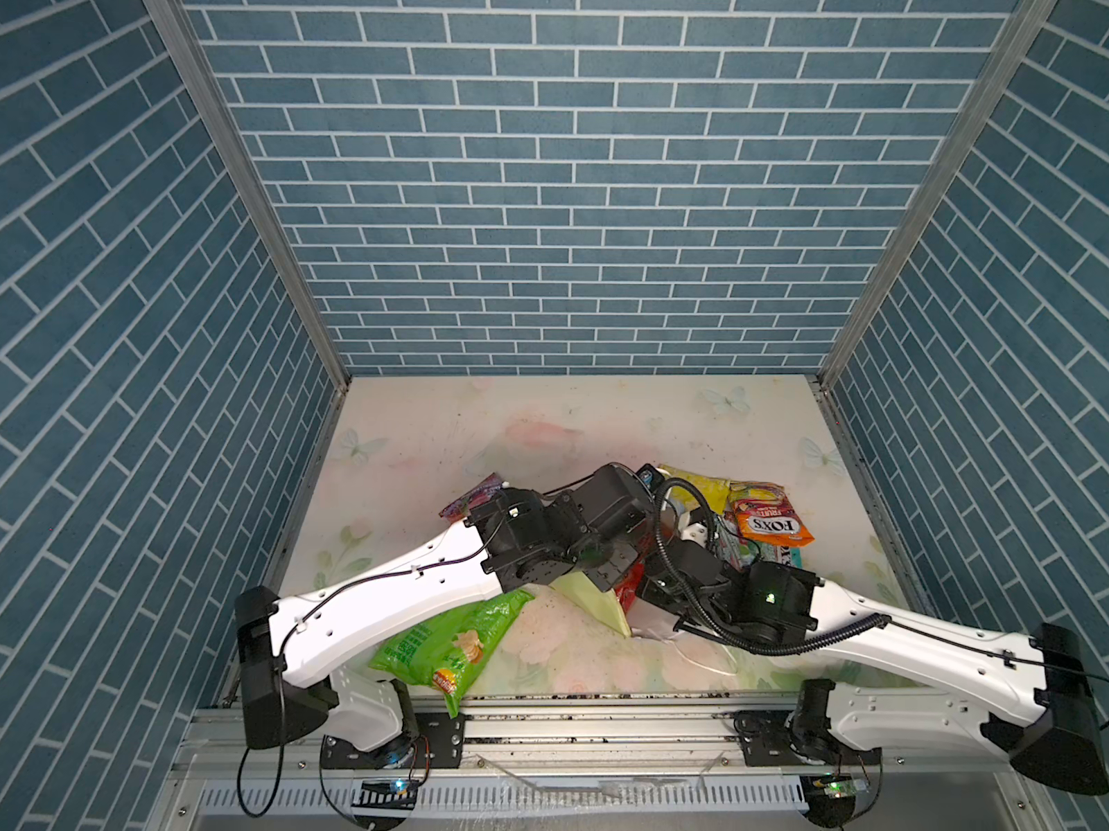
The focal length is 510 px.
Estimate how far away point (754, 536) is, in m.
0.921
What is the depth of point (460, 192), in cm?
92.2
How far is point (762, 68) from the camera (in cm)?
77.1
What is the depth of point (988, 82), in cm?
77.3
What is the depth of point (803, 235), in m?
0.990
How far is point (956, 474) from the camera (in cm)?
86.7
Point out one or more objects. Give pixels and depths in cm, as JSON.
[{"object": "aluminium mounting rail", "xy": [525, 769], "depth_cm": 73.4}]
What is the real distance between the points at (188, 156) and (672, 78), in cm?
74.3
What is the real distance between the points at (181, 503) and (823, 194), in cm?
118.1
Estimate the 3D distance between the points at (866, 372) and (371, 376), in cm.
115.7
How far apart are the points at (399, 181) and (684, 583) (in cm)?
81.7
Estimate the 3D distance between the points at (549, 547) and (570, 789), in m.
0.497
